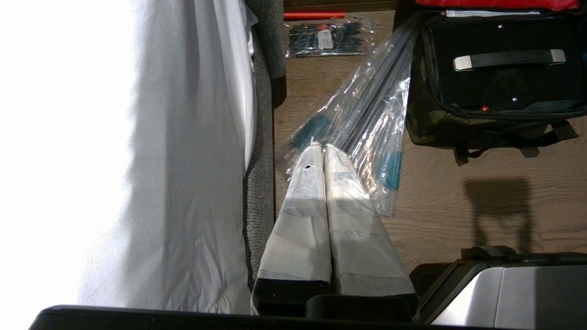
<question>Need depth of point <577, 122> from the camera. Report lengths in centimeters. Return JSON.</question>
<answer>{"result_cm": 68.3}</answer>
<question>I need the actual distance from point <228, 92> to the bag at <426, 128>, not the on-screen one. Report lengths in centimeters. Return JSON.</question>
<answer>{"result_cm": 47.9}</answer>
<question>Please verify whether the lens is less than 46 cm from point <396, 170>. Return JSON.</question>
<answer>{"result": false}</answer>
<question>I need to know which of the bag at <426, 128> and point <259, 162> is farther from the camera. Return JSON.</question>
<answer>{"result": "bag at <426, 128>"}</answer>
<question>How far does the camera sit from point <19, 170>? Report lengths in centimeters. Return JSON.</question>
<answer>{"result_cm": 13.3}</answer>
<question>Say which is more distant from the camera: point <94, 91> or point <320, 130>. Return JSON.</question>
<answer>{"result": "point <320, 130>"}</answer>
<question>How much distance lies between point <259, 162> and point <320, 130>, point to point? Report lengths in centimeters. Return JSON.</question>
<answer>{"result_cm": 27.1}</answer>
